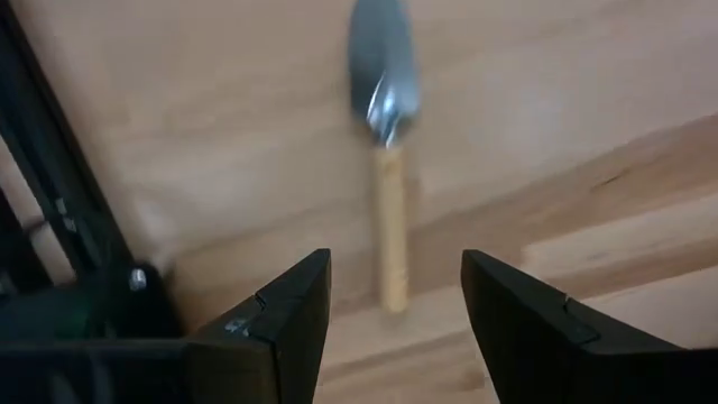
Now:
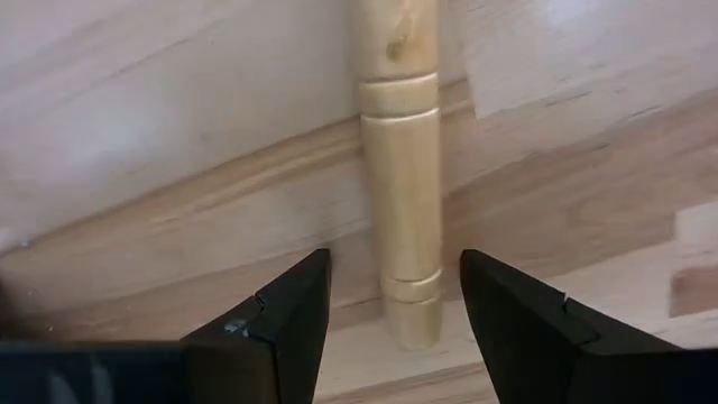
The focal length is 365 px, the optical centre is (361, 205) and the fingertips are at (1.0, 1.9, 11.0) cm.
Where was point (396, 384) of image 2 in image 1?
[386, 355]
